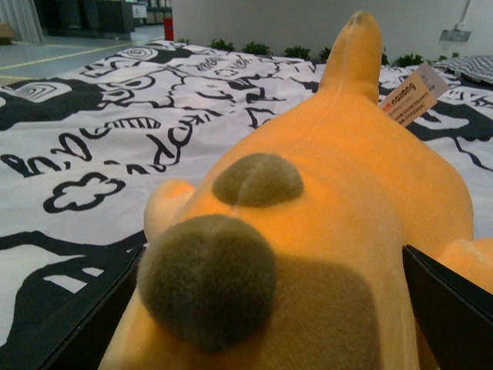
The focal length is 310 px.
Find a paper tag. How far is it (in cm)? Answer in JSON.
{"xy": [412, 93], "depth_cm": 18.5}
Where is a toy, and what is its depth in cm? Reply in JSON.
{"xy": [324, 223], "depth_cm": 7.6}
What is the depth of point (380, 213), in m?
0.100
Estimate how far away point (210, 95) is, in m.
0.659
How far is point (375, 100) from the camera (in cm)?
18.0
